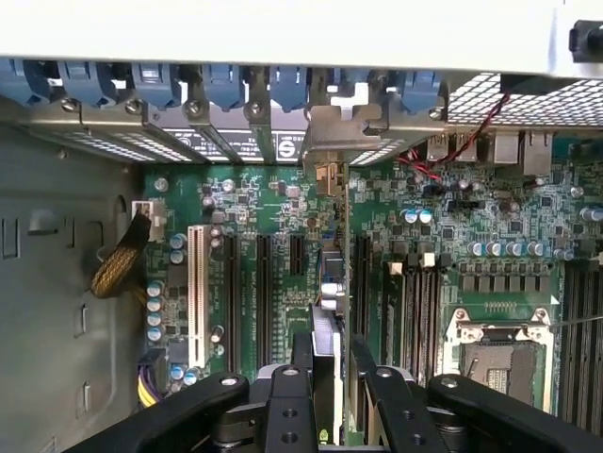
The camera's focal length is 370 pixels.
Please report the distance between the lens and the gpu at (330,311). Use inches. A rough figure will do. 6 in
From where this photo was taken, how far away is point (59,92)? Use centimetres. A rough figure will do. 12 cm
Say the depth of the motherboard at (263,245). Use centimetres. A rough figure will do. 23 cm
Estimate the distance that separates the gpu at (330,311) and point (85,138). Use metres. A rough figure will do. 0.12 m
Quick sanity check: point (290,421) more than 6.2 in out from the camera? No
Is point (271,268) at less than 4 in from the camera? No
